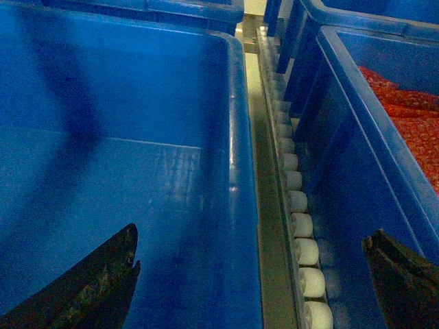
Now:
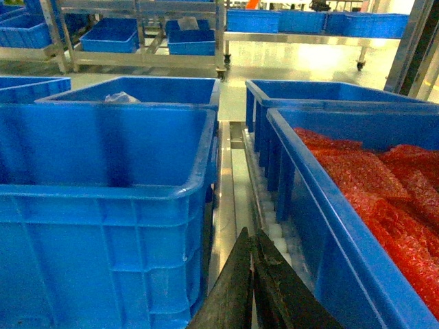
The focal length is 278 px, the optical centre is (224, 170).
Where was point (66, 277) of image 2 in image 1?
out of view
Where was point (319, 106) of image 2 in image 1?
[396, 31]
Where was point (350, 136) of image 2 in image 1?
[419, 80]
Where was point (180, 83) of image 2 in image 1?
out of view
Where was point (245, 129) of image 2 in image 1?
[262, 27]
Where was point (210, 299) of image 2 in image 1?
on the gripper
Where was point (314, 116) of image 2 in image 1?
[385, 46]
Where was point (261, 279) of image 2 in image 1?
on the gripper
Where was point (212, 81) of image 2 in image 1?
out of view
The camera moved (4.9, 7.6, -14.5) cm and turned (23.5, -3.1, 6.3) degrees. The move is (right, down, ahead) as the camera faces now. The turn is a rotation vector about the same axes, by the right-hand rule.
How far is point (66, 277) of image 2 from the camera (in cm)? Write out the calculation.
In image 1: out of view, so can't triangulate
Depth by eye ≈ 25.5 cm
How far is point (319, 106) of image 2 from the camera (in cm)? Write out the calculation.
In image 1: (396, 31)
Lens distortion: small
With the camera's turn undone = (396, 31) rotated by (-23.5, 3.1, -6.3) degrees = (386, 136)
Disparity in x = 386 - 319 = 67 px
Pixels from centre = 386 - 224 = 162 px
Depth = (focal length × move right - pixels from centre × move ahead) / disparity = (278 × 4.9 - 162 × (-14.5)) / 67 = (1362.2 - (-2349)) / 67 = 3711.2 / 67 = 55.4 cm
